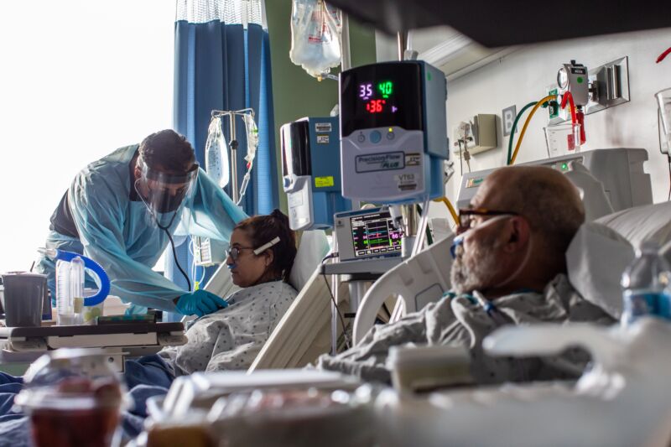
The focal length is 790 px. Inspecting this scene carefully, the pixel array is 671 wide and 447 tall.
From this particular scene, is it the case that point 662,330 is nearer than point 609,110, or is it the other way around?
point 662,330

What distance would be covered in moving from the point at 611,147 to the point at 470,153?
3.19ft

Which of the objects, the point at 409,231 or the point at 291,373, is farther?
the point at 409,231

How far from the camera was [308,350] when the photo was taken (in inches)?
115

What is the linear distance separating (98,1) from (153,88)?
604 millimetres

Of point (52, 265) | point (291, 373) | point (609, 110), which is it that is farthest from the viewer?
point (52, 265)

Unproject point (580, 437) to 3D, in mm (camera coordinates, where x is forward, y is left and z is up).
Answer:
(667, -206, -180)

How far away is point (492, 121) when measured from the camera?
12.4 feet

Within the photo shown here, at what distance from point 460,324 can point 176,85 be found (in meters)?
3.49

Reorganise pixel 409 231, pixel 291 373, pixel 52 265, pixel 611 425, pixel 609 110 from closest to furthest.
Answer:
1. pixel 611 425
2. pixel 291 373
3. pixel 409 231
4. pixel 609 110
5. pixel 52 265

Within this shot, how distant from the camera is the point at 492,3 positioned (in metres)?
1.07

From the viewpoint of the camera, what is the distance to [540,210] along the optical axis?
1862 mm

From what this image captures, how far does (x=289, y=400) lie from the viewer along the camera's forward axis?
733 millimetres

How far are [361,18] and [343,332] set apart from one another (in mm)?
2002

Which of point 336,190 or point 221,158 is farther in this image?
point 221,158

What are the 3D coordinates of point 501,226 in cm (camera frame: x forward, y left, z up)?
(188, -39, -1)

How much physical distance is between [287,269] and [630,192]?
165cm

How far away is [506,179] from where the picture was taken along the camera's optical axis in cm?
191

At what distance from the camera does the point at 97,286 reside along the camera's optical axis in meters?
3.24

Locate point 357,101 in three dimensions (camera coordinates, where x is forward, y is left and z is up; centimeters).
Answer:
(234, -7, 36)

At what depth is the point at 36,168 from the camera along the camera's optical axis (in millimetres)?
4590

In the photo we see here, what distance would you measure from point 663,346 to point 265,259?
3009mm

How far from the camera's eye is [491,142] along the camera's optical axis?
12.4 ft
